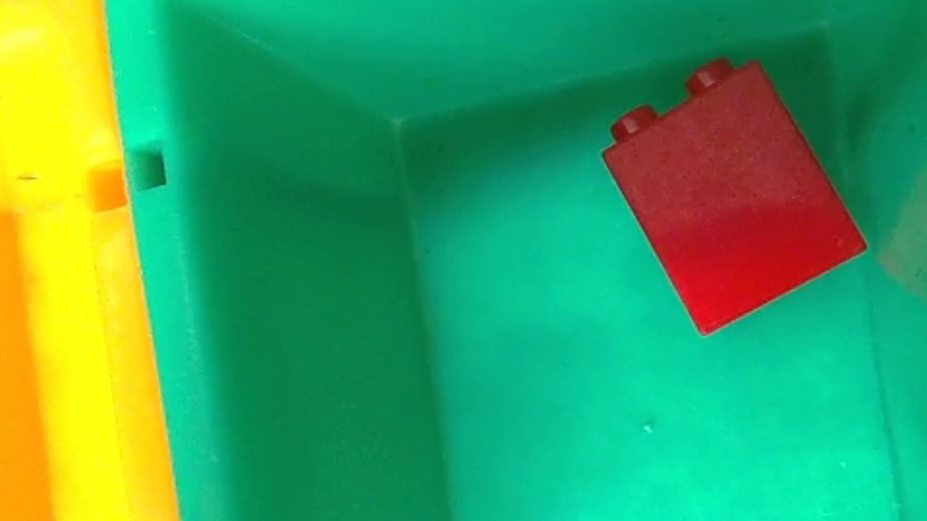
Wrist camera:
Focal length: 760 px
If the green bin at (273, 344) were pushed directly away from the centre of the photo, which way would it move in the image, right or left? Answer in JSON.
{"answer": "left"}

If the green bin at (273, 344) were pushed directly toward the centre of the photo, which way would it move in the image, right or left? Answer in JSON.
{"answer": "right"}

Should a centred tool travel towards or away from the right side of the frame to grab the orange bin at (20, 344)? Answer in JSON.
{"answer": "away from"}

